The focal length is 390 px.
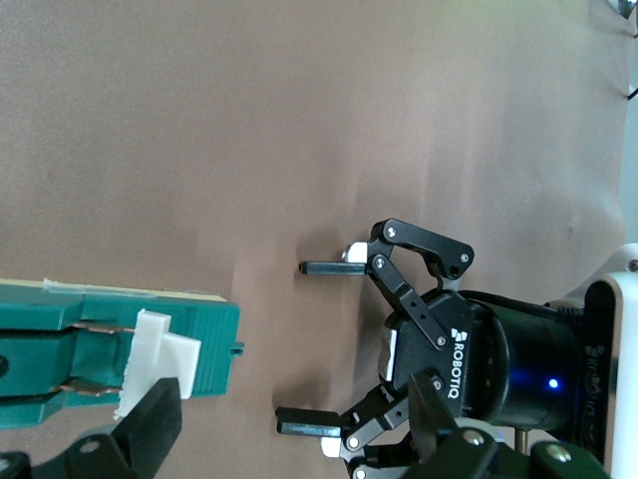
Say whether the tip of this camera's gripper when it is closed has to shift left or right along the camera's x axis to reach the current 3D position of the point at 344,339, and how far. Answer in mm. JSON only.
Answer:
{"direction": "right", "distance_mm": 26}

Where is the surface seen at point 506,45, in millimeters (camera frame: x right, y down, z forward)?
(171, -180, 352)

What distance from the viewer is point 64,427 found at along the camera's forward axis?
0.171m

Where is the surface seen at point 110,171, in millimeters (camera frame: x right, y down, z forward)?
(-97, -32, 176)

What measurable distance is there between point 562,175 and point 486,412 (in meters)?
0.322

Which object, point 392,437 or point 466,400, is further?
point 392,437

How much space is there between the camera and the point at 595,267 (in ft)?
1.603

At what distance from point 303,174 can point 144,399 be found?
0.493 feet

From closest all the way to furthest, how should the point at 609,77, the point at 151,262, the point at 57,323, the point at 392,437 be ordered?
the point at 57,323 → the point at 151,262 → the point at 392,437 → the point at 609,77

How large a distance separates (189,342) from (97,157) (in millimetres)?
96

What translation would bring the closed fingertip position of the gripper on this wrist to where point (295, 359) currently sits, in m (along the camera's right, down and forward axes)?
(-0.005, 0.014, 0.076)

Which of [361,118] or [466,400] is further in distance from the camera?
[361,118]

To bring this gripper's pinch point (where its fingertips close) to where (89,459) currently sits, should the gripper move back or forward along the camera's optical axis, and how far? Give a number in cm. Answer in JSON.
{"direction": "back", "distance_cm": 6.6}

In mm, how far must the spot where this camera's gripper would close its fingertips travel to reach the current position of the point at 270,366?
71

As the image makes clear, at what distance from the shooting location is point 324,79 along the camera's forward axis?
240 millimetres

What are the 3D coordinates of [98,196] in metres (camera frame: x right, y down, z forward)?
(-0.101, -0.020, 0.174)

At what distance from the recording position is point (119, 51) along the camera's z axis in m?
0.176

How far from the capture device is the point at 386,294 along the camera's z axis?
234 millimetres

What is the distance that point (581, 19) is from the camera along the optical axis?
430mm

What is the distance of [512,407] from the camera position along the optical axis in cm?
20.9

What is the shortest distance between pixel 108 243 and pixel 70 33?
9.2 centimetres

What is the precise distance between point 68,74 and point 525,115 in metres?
0.379

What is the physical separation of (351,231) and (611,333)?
0.491 ft

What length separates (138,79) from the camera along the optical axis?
0.593 ft

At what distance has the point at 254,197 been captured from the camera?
218 millimetres

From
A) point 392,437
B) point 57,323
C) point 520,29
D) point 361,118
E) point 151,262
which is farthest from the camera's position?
point 520,29

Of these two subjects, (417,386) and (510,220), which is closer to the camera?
(417,386)
